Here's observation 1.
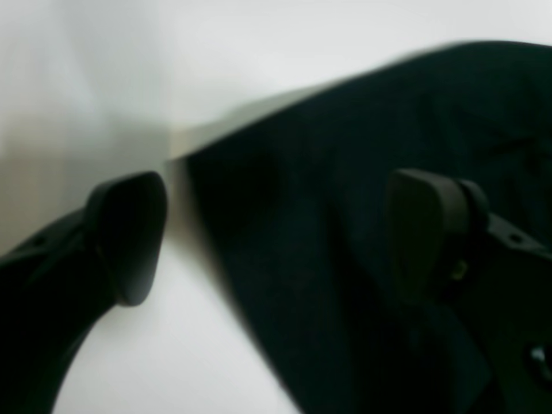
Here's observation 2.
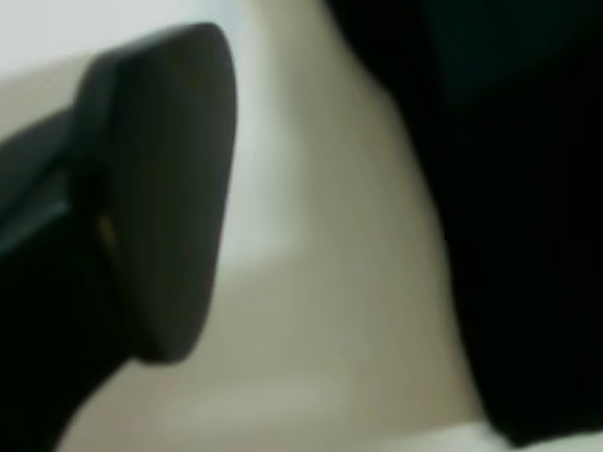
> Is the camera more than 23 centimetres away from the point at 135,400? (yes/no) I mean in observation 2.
no
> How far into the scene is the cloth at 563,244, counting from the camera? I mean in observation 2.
Its depth is about 11.4 centimetres.
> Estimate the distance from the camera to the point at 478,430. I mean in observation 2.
The depth is 13.9 centimetres.
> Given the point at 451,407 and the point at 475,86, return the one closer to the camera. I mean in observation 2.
I'd say the point at 475,86.
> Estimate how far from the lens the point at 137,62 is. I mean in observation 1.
About 12.9 centimetres from the camera.
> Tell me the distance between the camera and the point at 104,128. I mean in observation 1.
It's 12.3 centimetres away.
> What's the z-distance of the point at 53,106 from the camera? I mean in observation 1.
That's 11.8 centimetres.
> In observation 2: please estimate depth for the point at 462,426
I'd say 14.1 centimetres.
